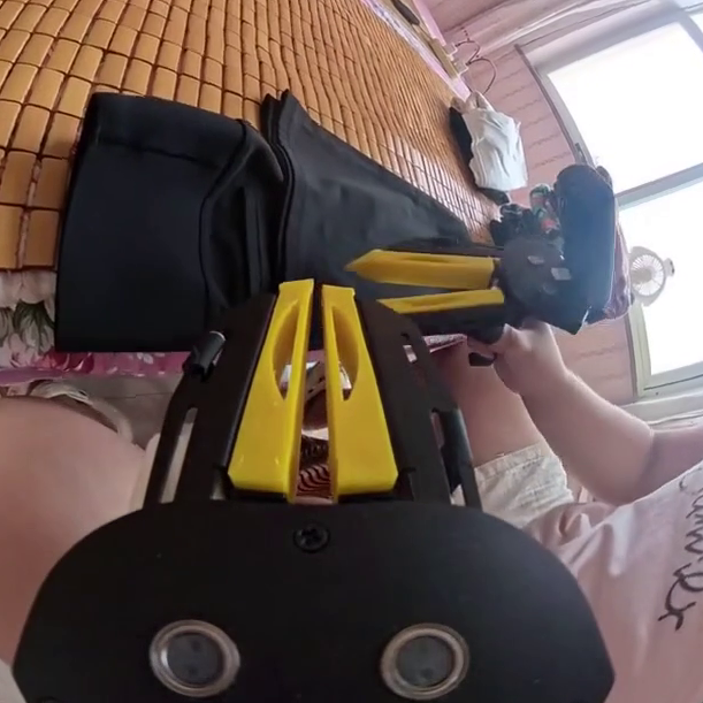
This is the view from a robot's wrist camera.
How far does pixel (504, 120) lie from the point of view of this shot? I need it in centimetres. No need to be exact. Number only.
78
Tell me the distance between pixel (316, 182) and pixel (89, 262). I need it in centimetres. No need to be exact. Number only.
26
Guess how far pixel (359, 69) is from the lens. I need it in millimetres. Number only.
487
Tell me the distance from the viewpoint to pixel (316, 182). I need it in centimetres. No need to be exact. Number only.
33
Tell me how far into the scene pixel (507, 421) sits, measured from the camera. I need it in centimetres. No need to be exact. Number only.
52
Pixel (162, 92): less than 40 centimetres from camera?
Yes
